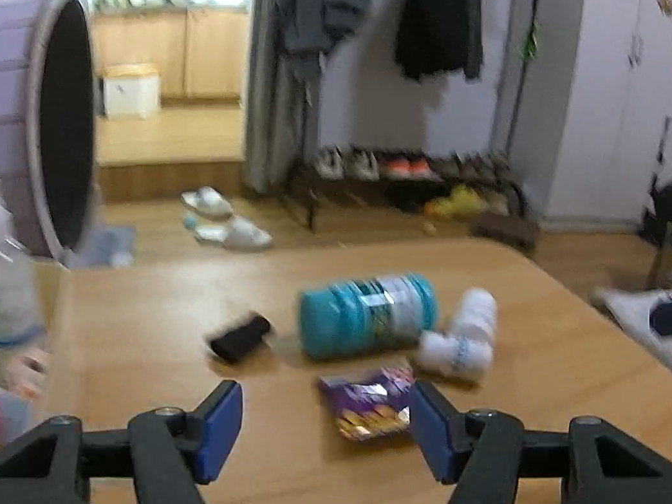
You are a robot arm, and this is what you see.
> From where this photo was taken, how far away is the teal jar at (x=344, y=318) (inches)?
around 12.0 in
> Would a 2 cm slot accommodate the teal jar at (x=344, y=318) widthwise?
no
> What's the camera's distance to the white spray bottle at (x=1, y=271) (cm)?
around 21.3 cm
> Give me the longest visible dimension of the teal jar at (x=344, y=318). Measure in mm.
around 96 mm
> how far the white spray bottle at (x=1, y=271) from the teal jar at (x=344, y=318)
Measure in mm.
around 208 mm
